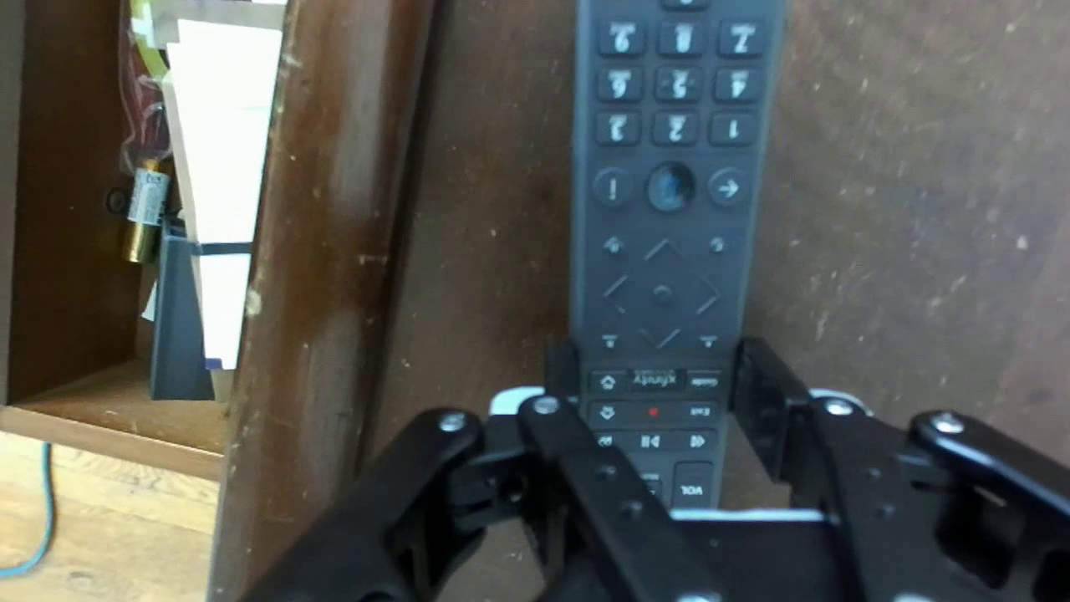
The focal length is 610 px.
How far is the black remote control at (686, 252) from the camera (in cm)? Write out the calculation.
Physical span ≈ 4.5 cm
Opposite edges: (572, 249), (751, 254)
Span in pixels = √((751 - 572)² + (254 - 249)²) = 179 px
Depth = focal length × physical span / span in pixels = 610 × 4.5 / 179 = 15.3 cm
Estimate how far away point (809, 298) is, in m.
0.18
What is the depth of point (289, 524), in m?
0.18
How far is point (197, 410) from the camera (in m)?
0.27
